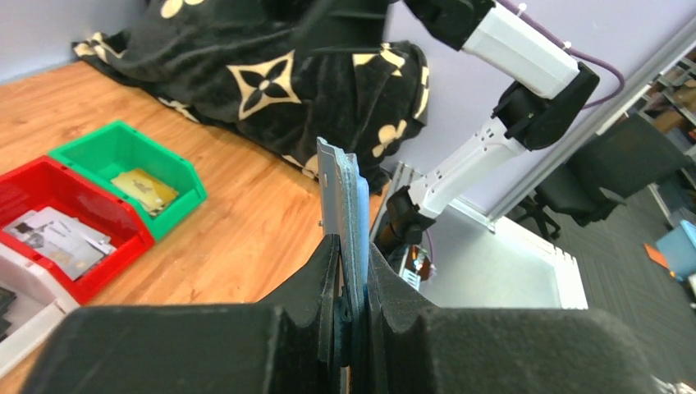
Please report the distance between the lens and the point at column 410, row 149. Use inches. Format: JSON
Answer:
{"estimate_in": 37.3}
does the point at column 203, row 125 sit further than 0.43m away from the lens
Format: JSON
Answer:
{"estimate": true}
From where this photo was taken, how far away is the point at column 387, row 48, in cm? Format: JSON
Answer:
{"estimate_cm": 75.0}
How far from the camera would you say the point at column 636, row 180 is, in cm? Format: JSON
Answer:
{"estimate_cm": 202.8}
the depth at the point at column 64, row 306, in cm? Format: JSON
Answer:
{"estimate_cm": 40.6}
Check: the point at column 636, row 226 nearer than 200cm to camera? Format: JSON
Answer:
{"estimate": false}
